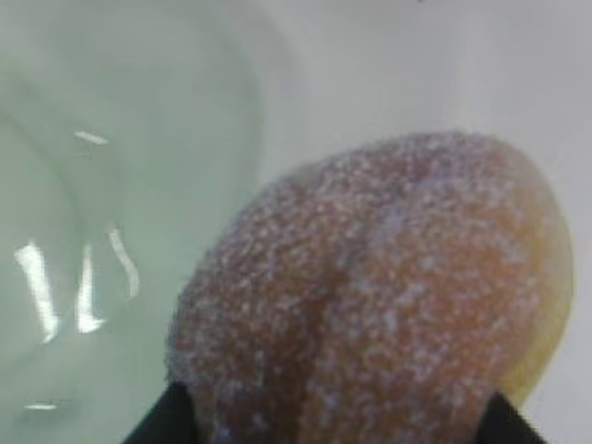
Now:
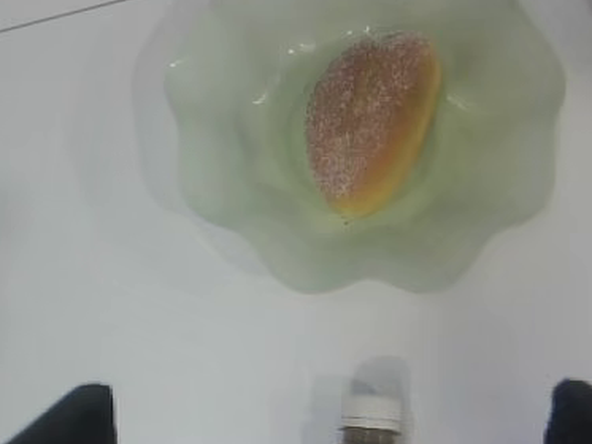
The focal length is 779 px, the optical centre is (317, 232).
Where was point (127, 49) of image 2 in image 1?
out of view
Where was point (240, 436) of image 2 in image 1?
out of view
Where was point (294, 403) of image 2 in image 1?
out of view
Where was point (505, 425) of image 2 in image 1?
out of view
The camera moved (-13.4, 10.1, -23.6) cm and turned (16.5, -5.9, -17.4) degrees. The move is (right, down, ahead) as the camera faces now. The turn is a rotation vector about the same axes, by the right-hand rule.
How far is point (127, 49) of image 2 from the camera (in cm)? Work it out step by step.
Same point in image 1: out of view, so can't triangulate
Estimated depth: about 49.7 cm
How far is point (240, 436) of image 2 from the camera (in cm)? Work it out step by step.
Same point in image 1: out of view, so can't triangulate
Estimated depth: about 44.2 cm
